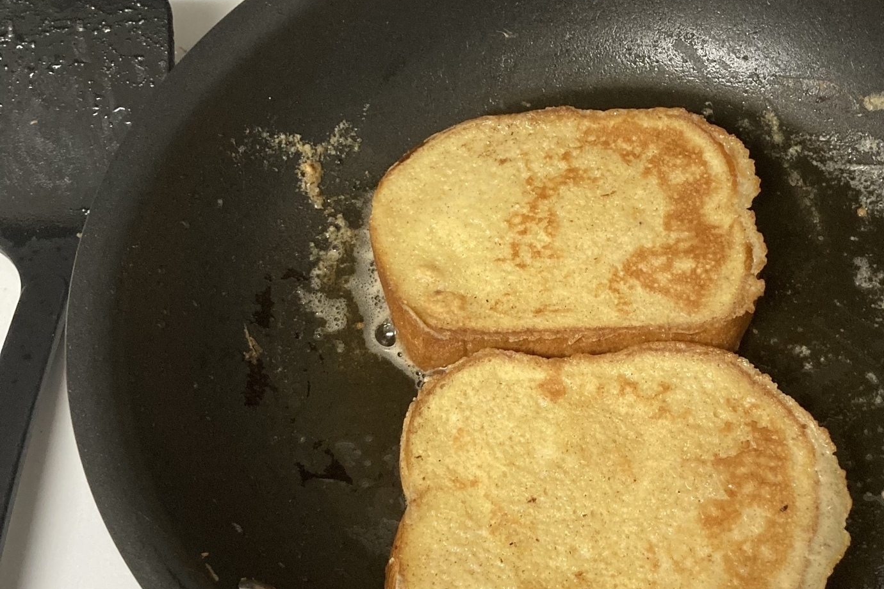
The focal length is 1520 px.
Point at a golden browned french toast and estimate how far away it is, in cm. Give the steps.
Location: (610, 512)
Opposite edges: (403, 523), (849, 506)
Size in pixels = sqrt((849 - 403)^2 + (523 - 506)^2) = 446 px
Actual size ≈ 12.5 cm
Distance = focal length * actual size / size in pixels = 1520 * 12.5 / 446 = 42.6 cm
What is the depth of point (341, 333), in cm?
46.2
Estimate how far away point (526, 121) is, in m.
0.486
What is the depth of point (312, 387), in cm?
45.2
